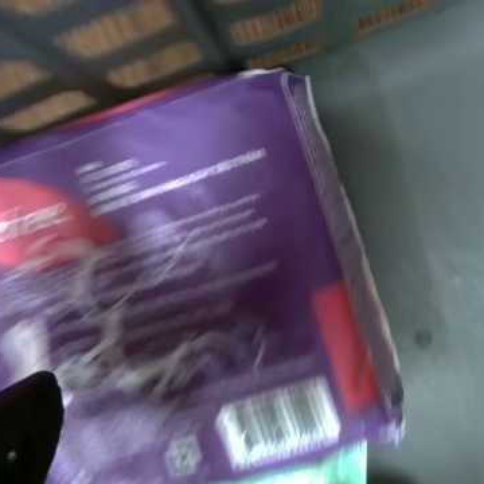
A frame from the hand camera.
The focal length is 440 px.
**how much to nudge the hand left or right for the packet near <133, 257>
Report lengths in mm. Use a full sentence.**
For the fingers to line up with the packet near <133, 257>, the hand should shift 38 mm to the left.

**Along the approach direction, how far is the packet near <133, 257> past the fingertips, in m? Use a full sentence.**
The remaining forward travel before the fingers are even with the packet near <133, 257> is 0.037 m.

